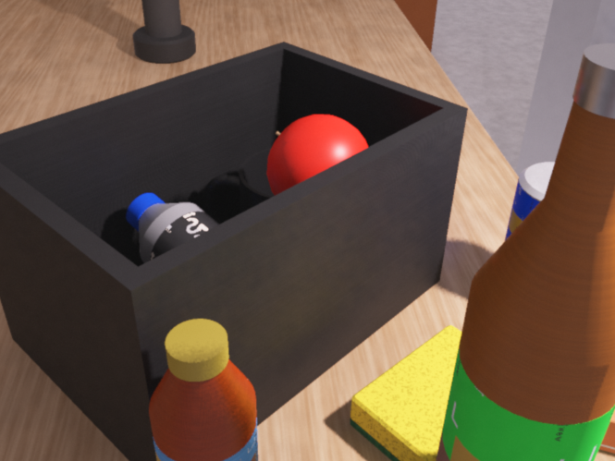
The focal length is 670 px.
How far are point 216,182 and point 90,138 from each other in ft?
0.378

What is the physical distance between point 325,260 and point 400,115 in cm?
15.8

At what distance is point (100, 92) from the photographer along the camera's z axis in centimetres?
92.4

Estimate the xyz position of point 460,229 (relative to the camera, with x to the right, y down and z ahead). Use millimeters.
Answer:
(153, -1, 670)

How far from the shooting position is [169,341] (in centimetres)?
32.9

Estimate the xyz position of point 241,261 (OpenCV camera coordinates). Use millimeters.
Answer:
(-37, 18, 381)

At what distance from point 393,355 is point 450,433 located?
0.187m

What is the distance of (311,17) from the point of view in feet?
3.989

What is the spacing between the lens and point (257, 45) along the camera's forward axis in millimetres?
1088

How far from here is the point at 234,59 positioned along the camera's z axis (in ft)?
1.894

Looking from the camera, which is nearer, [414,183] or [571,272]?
[571,272]

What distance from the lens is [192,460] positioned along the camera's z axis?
34.0 centimetres

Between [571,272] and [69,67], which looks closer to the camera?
[571,272]

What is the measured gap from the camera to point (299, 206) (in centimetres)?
39.9

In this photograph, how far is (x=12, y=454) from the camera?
451 mm

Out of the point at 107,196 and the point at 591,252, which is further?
the point at 107,196

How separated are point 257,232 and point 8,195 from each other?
15.0cm
